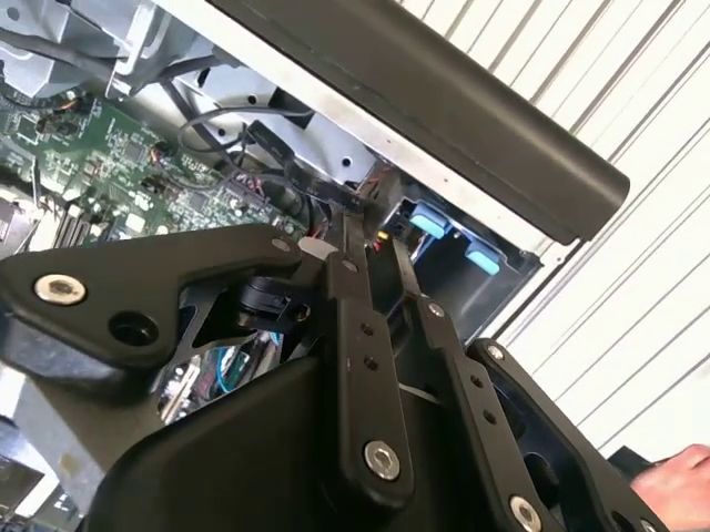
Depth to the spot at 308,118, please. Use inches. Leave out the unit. 9.7
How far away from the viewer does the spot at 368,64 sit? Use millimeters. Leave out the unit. 167
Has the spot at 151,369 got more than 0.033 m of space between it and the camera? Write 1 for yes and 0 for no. 1
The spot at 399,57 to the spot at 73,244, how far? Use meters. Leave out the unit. 0.311
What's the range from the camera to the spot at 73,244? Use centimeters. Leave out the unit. 35.0
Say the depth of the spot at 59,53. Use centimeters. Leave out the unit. 20.4
